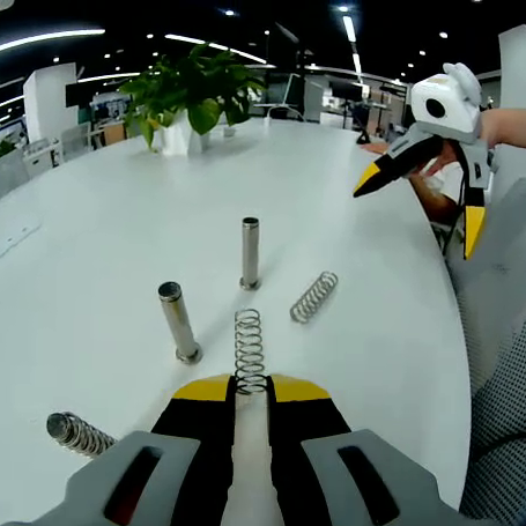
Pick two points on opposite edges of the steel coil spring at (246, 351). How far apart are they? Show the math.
True size ≈ 1.8 cm
Opposite edges: (234, 352), (262, 350)
Apparent size = √((262 − 234)² + (352 − 350)²) = 28 px
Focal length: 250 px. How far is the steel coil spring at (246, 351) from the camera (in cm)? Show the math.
Distance from the camera = focal length × true size / apparent size = 250 × 1.8 / 28 = 16.1 cm
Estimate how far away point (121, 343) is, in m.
0.153
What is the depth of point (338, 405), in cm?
12.1
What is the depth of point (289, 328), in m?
0.167
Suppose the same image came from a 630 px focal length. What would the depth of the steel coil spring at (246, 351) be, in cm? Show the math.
Distance from the camera = focal length × true size / apparent size = 630 × 1.8 / 28 = 40.5 cm
